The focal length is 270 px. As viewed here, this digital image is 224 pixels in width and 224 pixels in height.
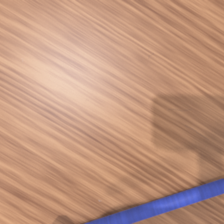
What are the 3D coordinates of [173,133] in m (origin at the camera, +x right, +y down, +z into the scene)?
(0.036, 0.012, 0.157)

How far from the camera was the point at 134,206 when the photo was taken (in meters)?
0.16

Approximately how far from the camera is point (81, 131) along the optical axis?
16.1 centimetres

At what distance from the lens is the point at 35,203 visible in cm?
16.5

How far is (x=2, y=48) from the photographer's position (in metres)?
0.16

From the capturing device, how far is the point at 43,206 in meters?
0.17

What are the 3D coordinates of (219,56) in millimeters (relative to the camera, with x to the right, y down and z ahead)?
(62, -32, 153)

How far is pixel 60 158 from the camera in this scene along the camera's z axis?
6.40 inches

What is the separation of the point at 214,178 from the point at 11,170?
11.9 centimetres

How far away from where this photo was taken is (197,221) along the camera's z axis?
0.16m

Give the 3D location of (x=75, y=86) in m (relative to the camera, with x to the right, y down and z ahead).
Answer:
(-0.021, -0.014, 0.160)

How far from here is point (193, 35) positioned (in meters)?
0.15

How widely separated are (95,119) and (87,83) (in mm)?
21

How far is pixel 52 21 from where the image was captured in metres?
0.16
